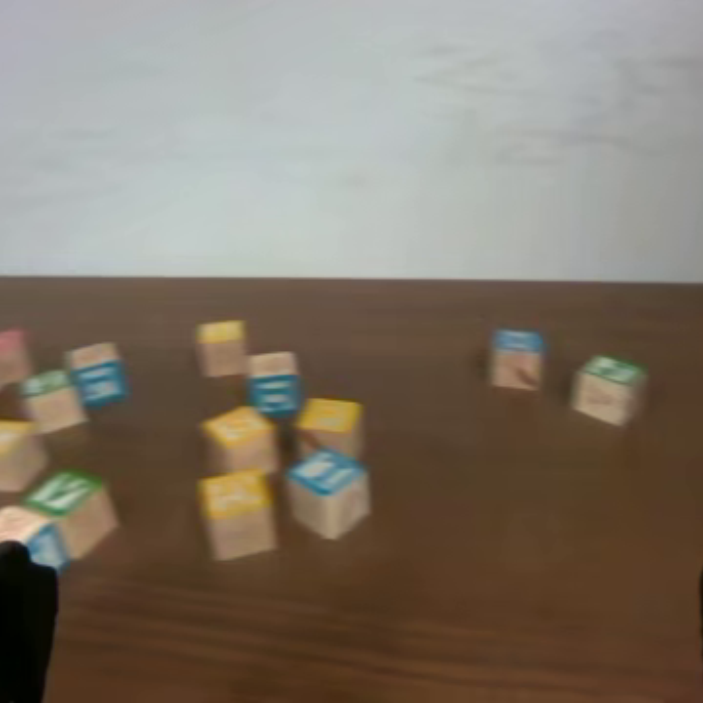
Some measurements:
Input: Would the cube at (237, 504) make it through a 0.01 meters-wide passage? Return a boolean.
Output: False
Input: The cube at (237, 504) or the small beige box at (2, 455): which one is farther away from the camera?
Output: small beige box
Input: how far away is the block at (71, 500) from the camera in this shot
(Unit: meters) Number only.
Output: 0.323
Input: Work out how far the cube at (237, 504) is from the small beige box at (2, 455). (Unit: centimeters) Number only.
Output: 15.3
